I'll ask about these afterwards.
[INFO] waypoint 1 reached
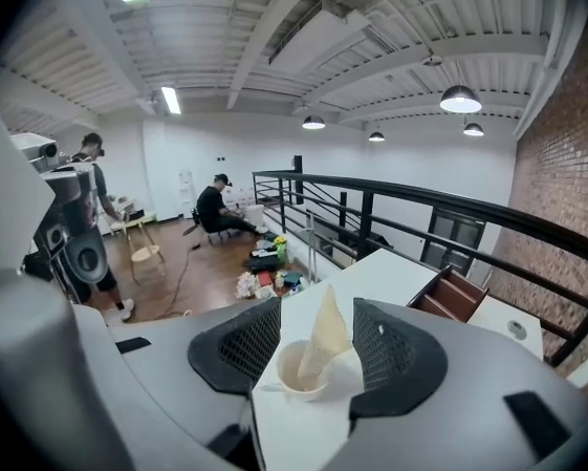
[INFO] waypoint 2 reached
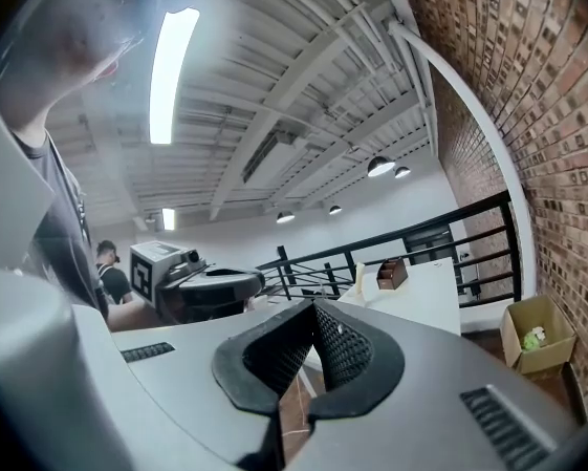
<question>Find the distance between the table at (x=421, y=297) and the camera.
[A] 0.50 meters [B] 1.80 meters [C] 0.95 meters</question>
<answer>[A]</answer>
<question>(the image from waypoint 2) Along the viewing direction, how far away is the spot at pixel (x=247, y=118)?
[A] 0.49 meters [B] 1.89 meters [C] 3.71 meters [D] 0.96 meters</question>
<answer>[B]</answer>
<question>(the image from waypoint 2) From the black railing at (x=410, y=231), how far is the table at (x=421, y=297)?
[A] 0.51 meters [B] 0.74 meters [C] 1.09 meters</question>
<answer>[B]</answer>
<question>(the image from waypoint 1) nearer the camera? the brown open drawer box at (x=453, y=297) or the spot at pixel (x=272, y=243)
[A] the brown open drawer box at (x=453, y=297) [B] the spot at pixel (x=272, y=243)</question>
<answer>[A]</answer>
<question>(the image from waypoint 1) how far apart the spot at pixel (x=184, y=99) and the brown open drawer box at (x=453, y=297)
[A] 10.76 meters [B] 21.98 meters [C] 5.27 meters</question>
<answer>[C]</answer>
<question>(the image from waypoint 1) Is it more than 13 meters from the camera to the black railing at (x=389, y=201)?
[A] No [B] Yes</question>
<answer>[A]</answer>
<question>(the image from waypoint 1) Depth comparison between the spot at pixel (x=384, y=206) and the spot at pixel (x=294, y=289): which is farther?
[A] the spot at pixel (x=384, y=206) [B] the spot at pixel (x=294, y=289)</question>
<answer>[A]</answer>
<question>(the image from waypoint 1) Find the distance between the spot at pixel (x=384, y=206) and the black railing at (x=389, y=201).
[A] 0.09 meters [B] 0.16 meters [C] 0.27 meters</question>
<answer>[C]</answer>
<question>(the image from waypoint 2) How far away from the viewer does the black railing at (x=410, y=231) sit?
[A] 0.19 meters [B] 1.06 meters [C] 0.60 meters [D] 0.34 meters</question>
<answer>[B]</answer>
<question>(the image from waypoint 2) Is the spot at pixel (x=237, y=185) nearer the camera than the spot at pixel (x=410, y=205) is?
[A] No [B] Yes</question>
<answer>[B]</answer>
